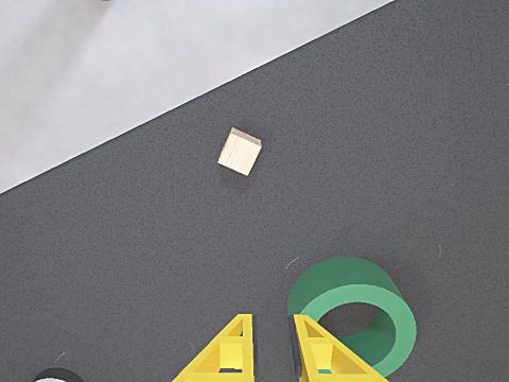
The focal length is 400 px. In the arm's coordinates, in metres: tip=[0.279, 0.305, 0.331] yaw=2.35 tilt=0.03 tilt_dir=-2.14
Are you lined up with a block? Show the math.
Block: pixel (240, 151)
Where the gripper would land: (257, 150)
Error right in the picture ~ -0.015 m
Error up in the picture ~ 0.006 m
Picture right, in the arm's axes = (cos(yaw), sin(yaw)) = (cos(2.35), sin(2.35)) = (-0.703, 0.711)
Picture up, in the arm's axes = (-sin(yaw), cos(yaw)) = (-0.711, -0.703)
Move = error right * picture right + error up * picture up = -0.015 * (-0.703, 0.711) + 0.006 * (-0.711, -0.703) = (0.006, -0.015) m
Target = tip + move = (0.279, 0.305) + (0.006, -0.015) = (0.285, 0.290) m
Length of the move = sqrt(0.006**2 + (-0.015)**2) = 0.016 m
Lined up (within 0.02 m)? 0.016 < 0.02, so yes
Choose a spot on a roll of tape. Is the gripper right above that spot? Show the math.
Roll of tape: pixel (358, 285)
Where the gripper would land: (257, 150)
Error right in the picture ~ 0.088 m
Error up in the picture ~ -0.106 m
Picture right, in the arm's axes = (cos(yaw), sin(yaw)) = (cos(2.35), sin(2.35)) = (-0.703, 0.711)
Picture up, in the arm's axes = (-sin(yaw), cos(yaw)) = (-0.711, -0.703)
Move = error right * picture right + error up * picture up = 0.088 * (-0.703, 0.711) + (-0.106) * (-0.711, -0.703) = (0.014, 0.137) m
Target = tip + move = (0.279, 0.305) + (0.014, 0.137) = (0.293, 0.442) m
Length of the move = sqrt(0.014**2 + 0.137**2) = 0.138 m
Lined up (within 0.02 m)? 0.138 >= 0.02, so no
